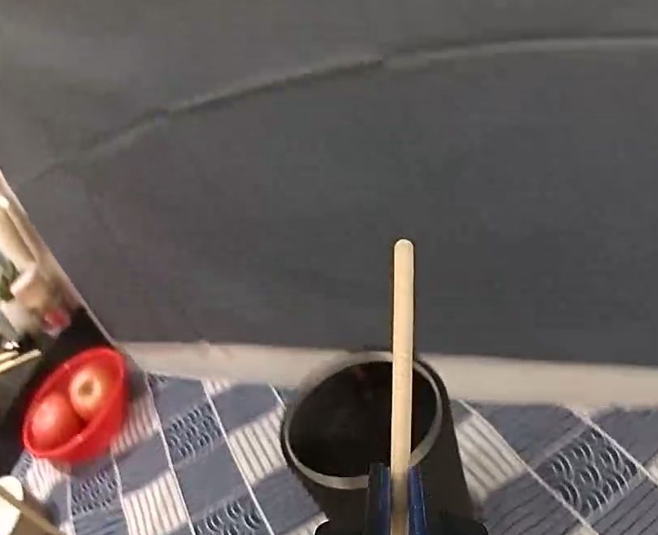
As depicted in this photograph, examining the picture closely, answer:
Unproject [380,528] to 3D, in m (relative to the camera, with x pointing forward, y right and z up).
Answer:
(0.089, 0.009, -0.051)

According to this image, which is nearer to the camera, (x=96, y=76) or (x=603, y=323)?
(x=603, y=323)

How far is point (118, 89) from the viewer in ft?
1.46

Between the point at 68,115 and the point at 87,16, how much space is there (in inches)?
4.98

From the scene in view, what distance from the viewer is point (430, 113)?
349mm

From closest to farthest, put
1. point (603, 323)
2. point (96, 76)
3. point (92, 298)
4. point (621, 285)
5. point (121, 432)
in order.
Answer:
point (621, 285) → point (603, 323) → point (96, 76) → point (121, 432) → point (92, 298)

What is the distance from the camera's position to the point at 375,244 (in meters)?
0.45

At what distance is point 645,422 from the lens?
37.2 centimetres

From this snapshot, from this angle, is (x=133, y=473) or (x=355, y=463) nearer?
(x=355, y=463)

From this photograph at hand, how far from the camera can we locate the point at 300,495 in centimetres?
43.7

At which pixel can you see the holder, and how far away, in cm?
[362, 422], 33.9 cm

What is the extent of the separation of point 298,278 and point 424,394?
24.3 cm

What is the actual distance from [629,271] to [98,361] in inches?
24.34

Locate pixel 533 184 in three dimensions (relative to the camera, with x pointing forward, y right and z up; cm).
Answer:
(34.8, 14.9, 6.6)

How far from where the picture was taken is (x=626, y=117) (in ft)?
0.93

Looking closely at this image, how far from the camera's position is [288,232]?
0.48 meters

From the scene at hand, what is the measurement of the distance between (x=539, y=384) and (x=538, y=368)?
19 mm

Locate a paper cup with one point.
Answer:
[6,517]

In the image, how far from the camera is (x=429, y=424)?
0.959 ft
